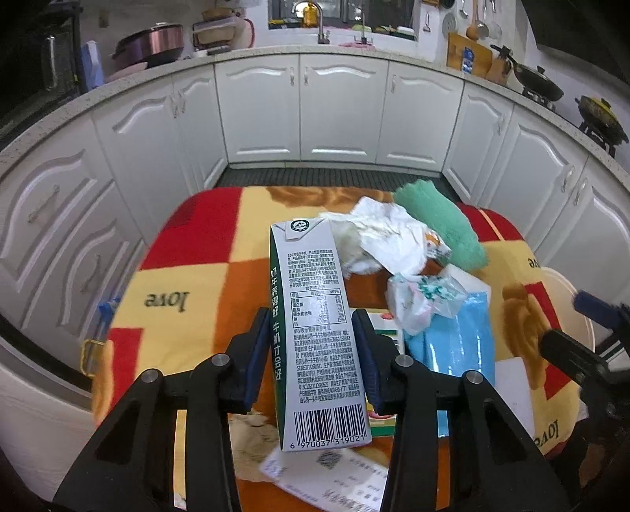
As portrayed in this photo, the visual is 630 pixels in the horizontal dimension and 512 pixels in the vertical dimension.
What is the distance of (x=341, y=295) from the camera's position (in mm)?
105

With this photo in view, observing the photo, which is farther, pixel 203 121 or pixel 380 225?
pixel 203 121

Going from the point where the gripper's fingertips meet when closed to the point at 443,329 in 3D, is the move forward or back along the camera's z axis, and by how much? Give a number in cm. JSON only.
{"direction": "forward", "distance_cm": 3.9}

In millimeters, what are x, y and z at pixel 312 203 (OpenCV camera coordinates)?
(2, -74, 326)

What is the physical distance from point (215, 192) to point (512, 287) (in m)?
0.452

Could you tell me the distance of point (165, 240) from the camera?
28.4cm

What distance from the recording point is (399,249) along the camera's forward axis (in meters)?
0.207

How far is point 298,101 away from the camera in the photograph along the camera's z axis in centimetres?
109.9

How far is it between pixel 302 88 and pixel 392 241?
1.204 meters

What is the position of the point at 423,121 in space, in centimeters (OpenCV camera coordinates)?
(64.6, -78.6, 113.1)

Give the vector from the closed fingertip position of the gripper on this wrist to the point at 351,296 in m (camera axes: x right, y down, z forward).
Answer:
(0.039, 0.003, 0.100)

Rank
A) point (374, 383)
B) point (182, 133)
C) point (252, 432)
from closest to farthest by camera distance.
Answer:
point (374, 383)
point (252, 432)
point (182, 133)

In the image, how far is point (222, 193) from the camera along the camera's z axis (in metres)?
0.349

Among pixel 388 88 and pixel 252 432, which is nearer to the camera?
pixel 252 432

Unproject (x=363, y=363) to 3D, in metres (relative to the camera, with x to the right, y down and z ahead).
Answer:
(0.020, 0.041, 0.086)

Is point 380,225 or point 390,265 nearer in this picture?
point 390,265

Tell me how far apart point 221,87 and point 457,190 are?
1.450 m

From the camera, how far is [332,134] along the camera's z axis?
4.089 ft

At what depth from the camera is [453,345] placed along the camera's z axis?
159 mm

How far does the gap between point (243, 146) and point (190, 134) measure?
0.478 m

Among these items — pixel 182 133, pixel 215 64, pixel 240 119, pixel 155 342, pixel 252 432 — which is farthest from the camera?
pixel 240 119

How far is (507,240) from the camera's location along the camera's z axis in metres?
0.288

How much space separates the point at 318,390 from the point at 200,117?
1.211m

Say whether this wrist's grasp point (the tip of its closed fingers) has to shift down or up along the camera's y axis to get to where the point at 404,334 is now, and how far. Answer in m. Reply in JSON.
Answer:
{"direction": "down", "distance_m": 0.027}

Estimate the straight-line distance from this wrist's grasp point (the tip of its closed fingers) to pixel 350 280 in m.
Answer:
0.120

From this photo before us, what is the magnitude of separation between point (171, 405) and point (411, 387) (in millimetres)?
78

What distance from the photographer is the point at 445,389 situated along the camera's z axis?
2.46 inches
